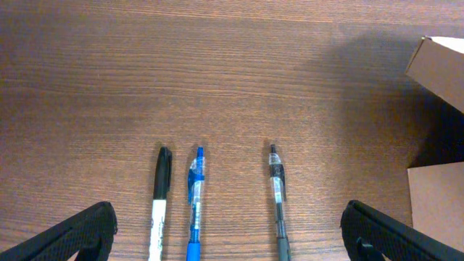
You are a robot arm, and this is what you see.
1. Say whether the arm needs to shift left or right to align with the black-capped marker at x=161, y=196.
A: right B: left
B
2. whats the distance gripper tips -> the dark slim pen at x=278, y=192
A: 0.142 m B: 0.084 m
A
3. If you want to line up with the blue pen at x=193, y=203, is it a left or a right move?
A: left B: right
A
4. How far is the black-capped marker at x=161, y=196 from where the picture was taken?
A: 0.219 m B: 0.526 m C: 0.141 m D: 0.339 m
A
